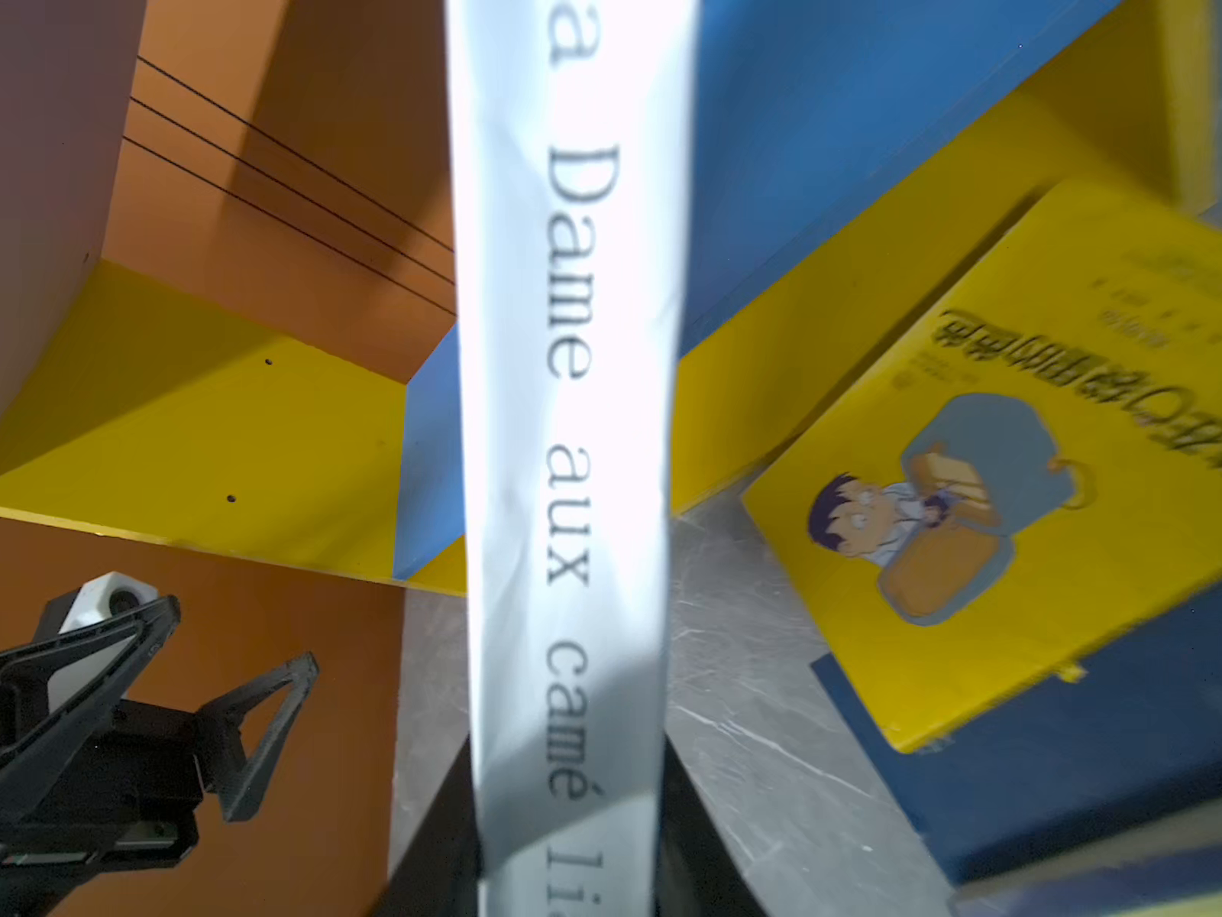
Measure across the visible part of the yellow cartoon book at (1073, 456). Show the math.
Actual span ≈ 15.2 cm
Edge pixels: (965, 275), (1165, 610)
Span in the image = √((1165 - 965)² + (610 - 275)²) = 390 px
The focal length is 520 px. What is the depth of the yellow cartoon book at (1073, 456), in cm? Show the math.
Distance from the camera = focal length · actual span / span in the image = 520 · 15.2 / 390 = 20.3 cm
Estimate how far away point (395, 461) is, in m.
0.489
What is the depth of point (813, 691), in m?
0.292
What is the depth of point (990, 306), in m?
0.246
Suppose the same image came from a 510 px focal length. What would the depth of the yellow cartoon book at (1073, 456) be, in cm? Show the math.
Distance from the camera = focal length · actual span / span in the image = 510 · 15.2 / 390 = 19.9 cm
